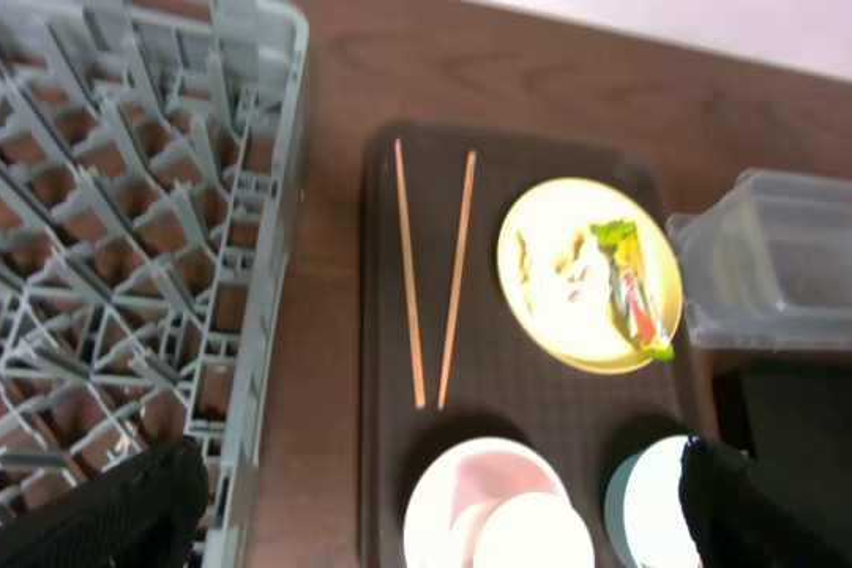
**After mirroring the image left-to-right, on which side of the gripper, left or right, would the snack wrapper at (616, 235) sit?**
Left

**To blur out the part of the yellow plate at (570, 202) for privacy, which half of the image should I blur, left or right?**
Right

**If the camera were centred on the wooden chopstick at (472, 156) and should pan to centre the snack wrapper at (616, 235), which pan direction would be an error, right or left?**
Left

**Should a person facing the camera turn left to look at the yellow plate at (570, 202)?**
Yes

